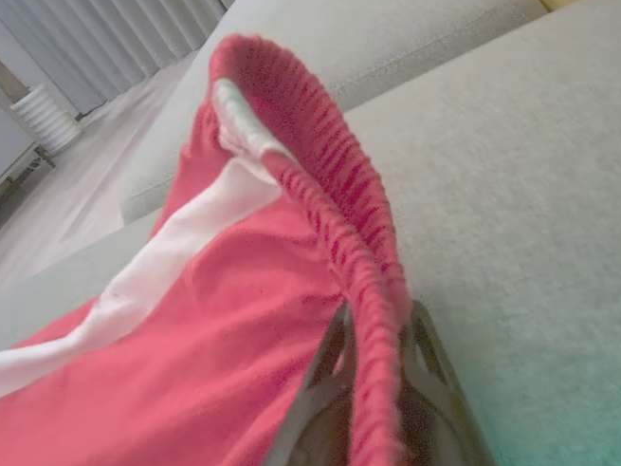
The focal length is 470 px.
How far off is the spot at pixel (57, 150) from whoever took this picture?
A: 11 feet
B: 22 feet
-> A
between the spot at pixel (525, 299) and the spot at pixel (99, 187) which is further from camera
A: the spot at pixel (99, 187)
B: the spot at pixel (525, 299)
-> A
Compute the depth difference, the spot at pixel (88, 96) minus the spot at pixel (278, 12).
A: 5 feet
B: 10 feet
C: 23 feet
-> B
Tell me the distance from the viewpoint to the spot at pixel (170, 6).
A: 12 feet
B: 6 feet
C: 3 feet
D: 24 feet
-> A
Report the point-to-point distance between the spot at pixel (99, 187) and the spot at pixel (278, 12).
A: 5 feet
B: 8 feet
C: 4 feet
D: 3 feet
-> A
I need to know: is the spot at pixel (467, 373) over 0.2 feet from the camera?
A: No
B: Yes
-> B
